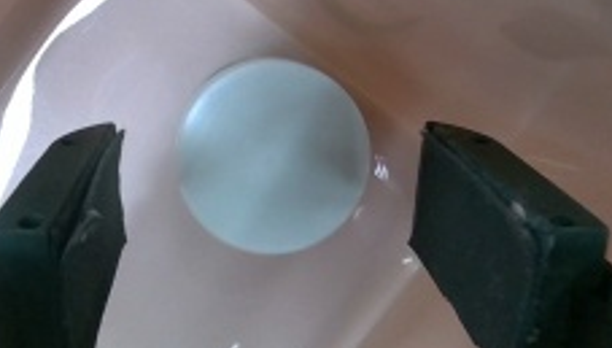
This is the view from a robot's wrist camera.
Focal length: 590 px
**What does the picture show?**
A pale, round disc lies on a shiny, pinkish surface between two dark gripper jaws.

**What depth does the camera see the surface at (332, 249) at?**
Roughly 18.5 cm from the viewpoint.

**Say the depth of the surface at (270, 179).**
Close to 16.7 cm.

**Looking at this photo, what's the depth of the pale grey round disc at (276, 157)?**
Approximately 16.6 cm.

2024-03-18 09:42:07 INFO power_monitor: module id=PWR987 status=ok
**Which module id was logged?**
PWR987

**Find the distance between the surface at (316, 168) and the camera.**
The depth is 16.9 cm.

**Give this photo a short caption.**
A pale blue-grey disc between a gripper's dark jaws.

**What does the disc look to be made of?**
It looks like smooth plastic, though that's hard to be sure of.

